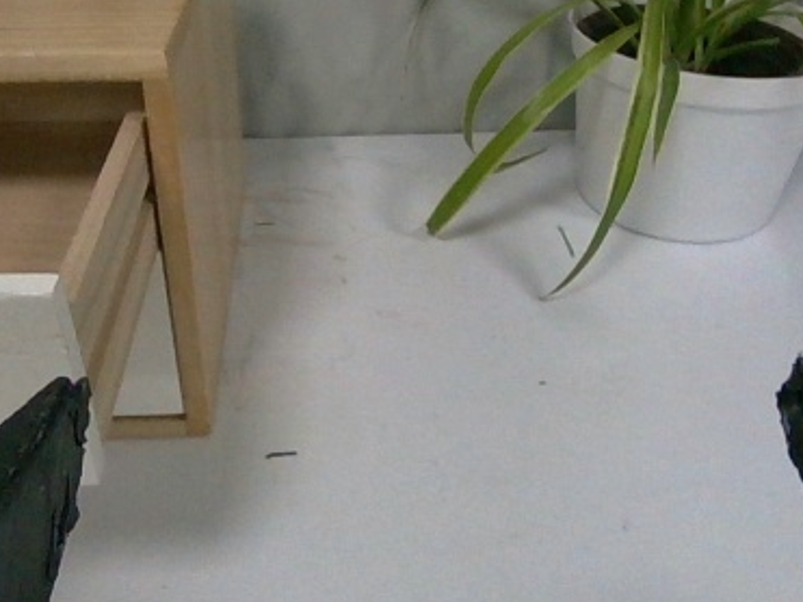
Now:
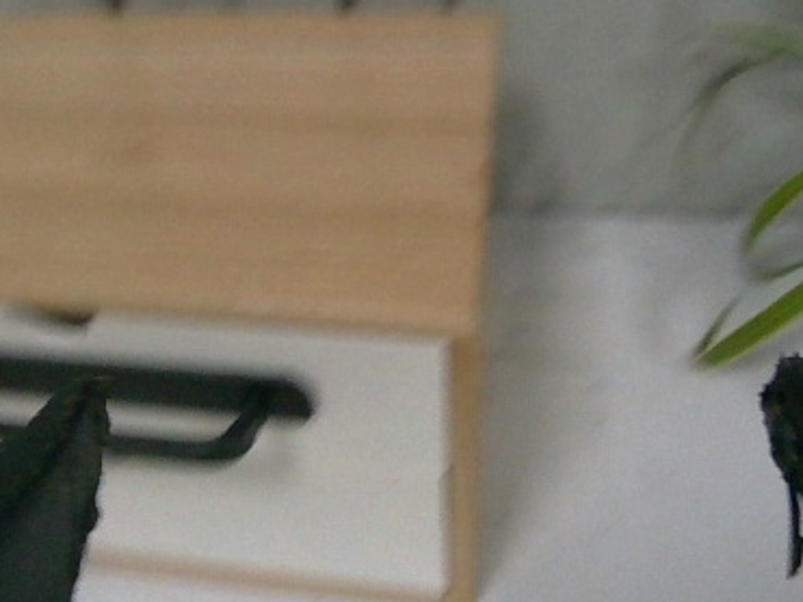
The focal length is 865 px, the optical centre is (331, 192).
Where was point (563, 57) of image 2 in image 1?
out of view
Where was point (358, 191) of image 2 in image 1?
out of view
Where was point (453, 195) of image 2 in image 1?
out of view
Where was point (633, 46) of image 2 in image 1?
out of view
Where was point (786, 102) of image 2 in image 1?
[492, 6]
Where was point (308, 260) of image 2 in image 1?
[13, 30]
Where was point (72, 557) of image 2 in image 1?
on the gripper
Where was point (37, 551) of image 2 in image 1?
on the gripper
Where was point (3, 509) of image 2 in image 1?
on the gripper
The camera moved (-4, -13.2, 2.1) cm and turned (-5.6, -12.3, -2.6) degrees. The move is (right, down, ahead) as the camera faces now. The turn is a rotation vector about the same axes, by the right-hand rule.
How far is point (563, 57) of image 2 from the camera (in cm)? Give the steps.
In image 1: out of view, so can't triangulate
Depth by eye ~ 58.0 cm
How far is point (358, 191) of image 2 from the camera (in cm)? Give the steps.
In image 1: out of view, so can't triangulate
Depth by eye ~ 37.4 cm
